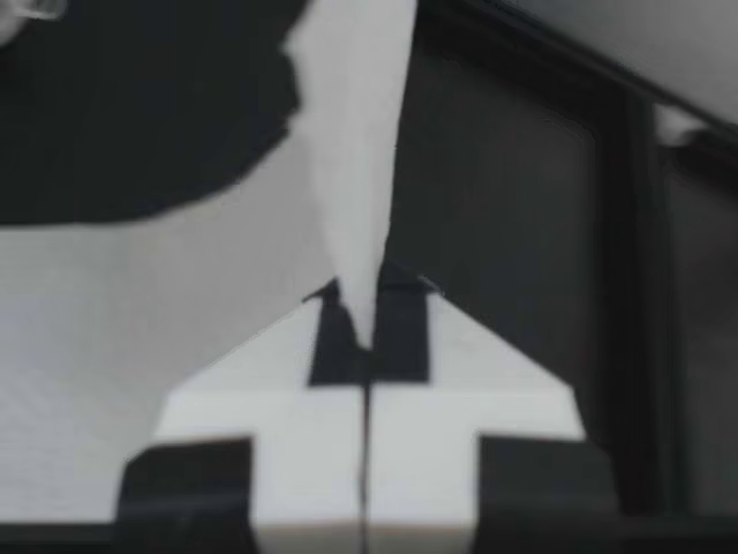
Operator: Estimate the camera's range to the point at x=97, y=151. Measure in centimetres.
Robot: About 28.9 centimetres.
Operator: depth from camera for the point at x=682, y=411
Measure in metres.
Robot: About 0.341 metres.
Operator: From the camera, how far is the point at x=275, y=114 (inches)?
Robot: About 13.3 inches.
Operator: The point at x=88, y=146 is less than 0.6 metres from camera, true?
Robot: Yes.
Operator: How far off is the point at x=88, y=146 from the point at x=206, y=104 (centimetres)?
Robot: About 5.9 centimetres.
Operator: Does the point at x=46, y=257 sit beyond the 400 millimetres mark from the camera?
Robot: No.
